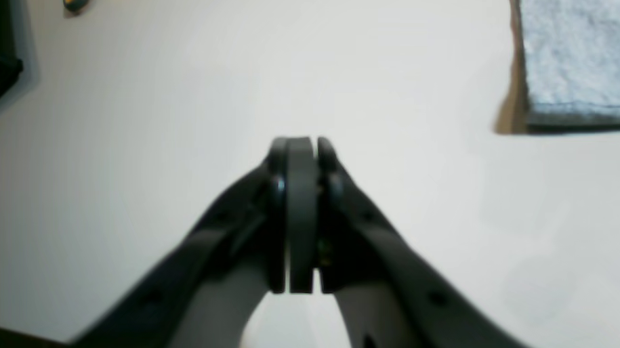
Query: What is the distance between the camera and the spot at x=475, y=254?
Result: Looks like 6.1 inches.
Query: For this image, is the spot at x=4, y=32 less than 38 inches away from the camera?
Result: yes
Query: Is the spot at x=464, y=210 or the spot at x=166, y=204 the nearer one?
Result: The spot at x=464, y=210 is nearer the lens.
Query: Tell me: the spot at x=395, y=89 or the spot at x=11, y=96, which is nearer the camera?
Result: Closer: the spot at x=395, y=89
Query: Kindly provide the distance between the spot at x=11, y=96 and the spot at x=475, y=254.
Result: ~20.0 inches
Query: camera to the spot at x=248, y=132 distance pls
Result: Maybe 9.6 inches.
